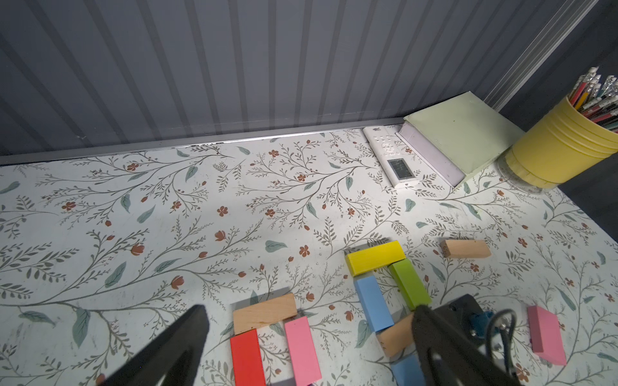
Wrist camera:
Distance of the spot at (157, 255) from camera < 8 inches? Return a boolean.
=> false
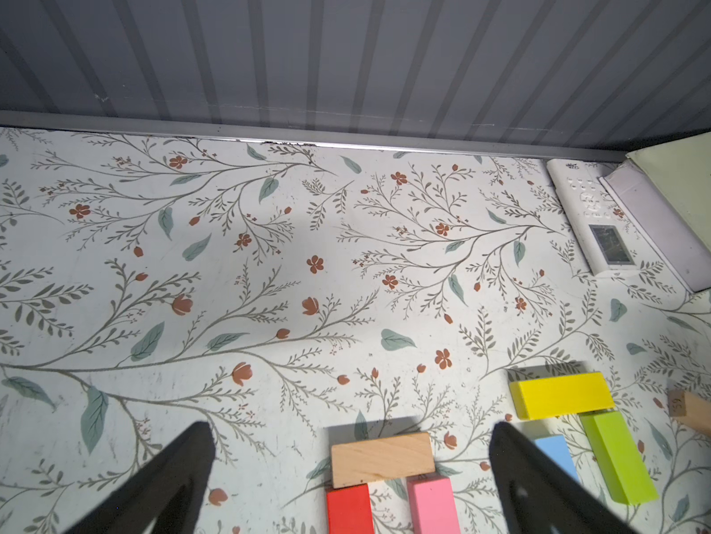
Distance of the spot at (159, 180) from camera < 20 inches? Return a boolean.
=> true
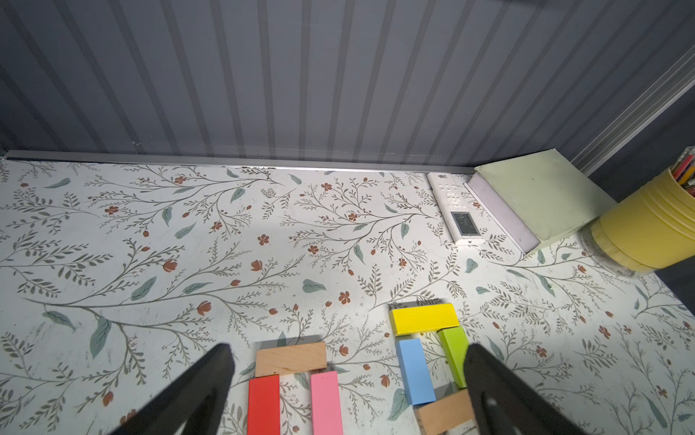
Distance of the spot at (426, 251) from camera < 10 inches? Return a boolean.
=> false
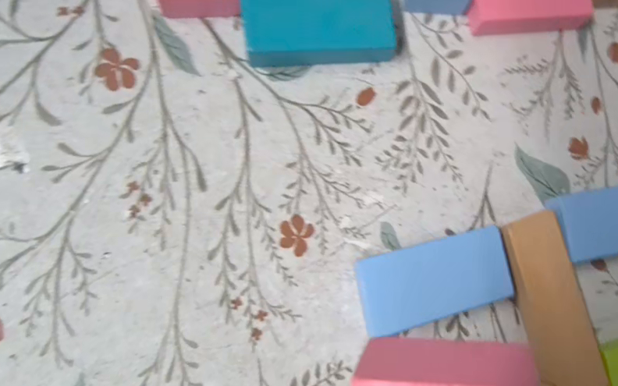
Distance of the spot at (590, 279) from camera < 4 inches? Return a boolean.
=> false
